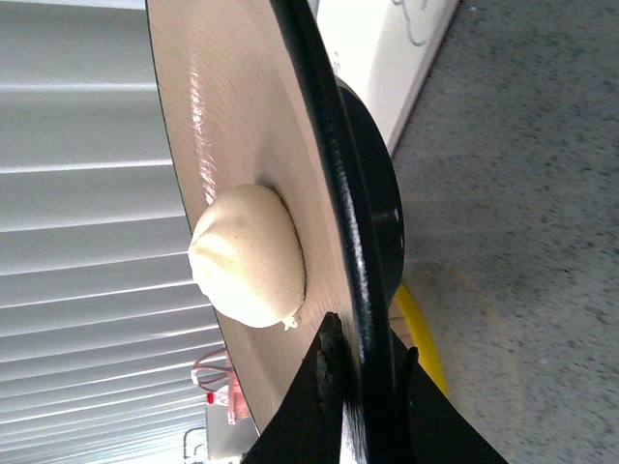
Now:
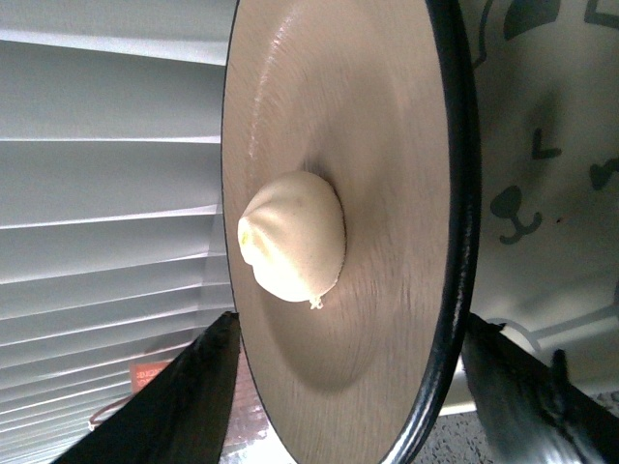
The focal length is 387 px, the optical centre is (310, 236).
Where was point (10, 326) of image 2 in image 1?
[141, 273]
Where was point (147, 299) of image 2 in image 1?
hidden
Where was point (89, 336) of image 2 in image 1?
[194, 295]
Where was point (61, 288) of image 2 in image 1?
[179, 238]
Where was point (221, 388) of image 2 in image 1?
on the gripper
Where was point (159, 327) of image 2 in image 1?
hidden
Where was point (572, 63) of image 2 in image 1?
out of view
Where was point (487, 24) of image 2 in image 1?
out of view
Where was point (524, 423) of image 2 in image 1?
on the gripper
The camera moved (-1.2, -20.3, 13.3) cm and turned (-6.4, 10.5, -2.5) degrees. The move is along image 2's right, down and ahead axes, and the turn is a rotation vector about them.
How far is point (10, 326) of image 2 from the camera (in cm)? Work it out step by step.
Match in image 1: (141, 273)
Lens distortion: small
Corrected for the turn = (141, 273) rotated by (6.4, -10.5, 2.5) degrees = (48, 221)
Shift in y = 221 - 326 = -105 px
Pixels from centre = 221 - 236 = -15 px
Depth = (focal length · move down - pixels from centre · move ahead) / shift = (387 · (-20.3) - (-15) · 13.3) / (-105) = (-7856.1 - (-199.5)) / (-105) = -7656.6 / (-105) = 72.9 cm
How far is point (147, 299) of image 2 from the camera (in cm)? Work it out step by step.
Match in image 1: hidden, so can't triangulate
Estimated depth ≈ 82.3 cm
